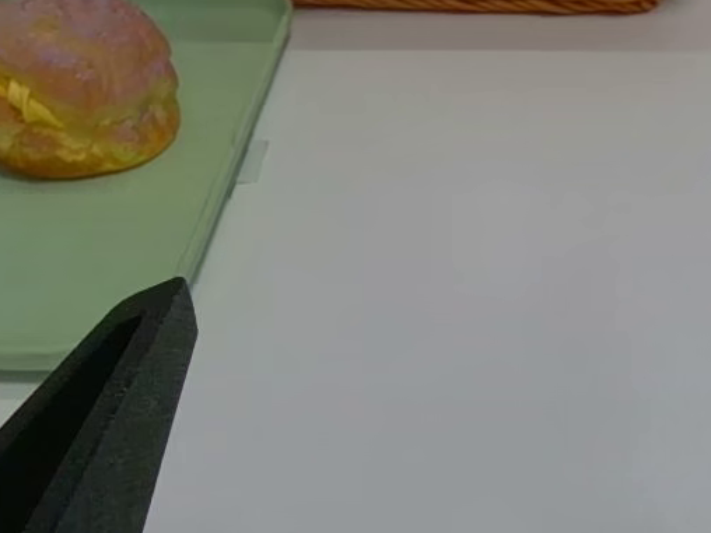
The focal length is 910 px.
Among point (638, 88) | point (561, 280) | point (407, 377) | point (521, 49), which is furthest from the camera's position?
point (521, 49)

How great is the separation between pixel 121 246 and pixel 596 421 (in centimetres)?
17.2

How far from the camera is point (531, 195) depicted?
0.33 meters

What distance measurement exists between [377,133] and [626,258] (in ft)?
0.40

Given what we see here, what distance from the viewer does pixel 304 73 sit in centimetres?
42.0

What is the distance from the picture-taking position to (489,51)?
42.8cm

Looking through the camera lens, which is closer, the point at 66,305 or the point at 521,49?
the point at 66,305

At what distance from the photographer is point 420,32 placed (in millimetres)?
449

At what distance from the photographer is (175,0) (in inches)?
18.68

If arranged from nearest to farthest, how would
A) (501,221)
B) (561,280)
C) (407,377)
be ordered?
(407,377) < (561,280) < (501,221)

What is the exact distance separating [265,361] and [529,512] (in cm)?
9.3

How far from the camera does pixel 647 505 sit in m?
0.22

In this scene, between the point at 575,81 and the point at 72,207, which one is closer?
the point at 72,207

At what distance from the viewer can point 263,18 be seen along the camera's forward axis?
458 mm

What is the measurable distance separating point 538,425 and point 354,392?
53 millimetres

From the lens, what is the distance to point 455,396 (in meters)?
0.26

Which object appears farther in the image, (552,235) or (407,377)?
(552,235)

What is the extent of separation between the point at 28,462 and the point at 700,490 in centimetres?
18.2

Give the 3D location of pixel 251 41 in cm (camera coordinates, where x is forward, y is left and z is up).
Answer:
(44.8, 4.7, 10.5)

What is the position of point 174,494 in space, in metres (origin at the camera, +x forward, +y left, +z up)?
(0.235, 0.046, -0.059)

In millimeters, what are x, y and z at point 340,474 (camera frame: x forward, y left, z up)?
(236, 3, -55)

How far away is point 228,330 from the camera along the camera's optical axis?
0.933ft

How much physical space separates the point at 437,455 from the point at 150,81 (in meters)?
0.19
